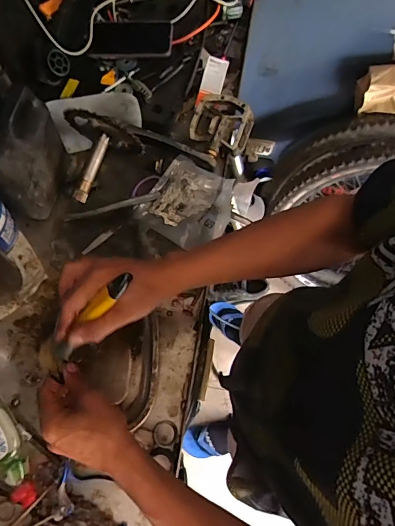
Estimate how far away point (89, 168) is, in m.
0.63
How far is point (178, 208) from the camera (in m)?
0.65
